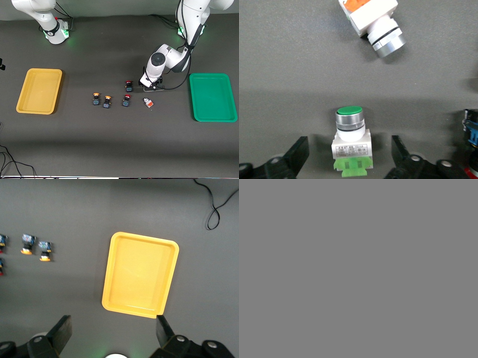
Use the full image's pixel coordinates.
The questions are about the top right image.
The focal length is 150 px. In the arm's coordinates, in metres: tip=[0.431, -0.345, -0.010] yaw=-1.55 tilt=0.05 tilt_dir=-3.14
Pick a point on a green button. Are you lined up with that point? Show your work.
Green button: pixel (350, 143)
Going straight down, the gripper lands at: (350, 145)
Offset right in the image ≈ 0.002 m
Offset up in the image ≈ 0.018 m
Image right, in the arm's axes = (cos(yaw), sin(yaw)) = (cos(-1.55), sin(-1.55)) = (0.021, -1.000)
Image up, in the arm's axes = (-sin(yaw), cos(yaw)) = (1.000, 0.021)
Move = offset right × image right + offset up × image up = 0.002 × (0.021, -1.000) + 0.018 × (1.000, 0.021) = (0.018, -0.002) m
Target = tip + move = (0.431, -0.345) + (0.018, -0.002) = (0.449, -0.347) m
Length of the move = √(0.018² + (-0.002)²) = 0.018 m
Lined up (within 0.02 m)? 0.018 < 0.02, so yes
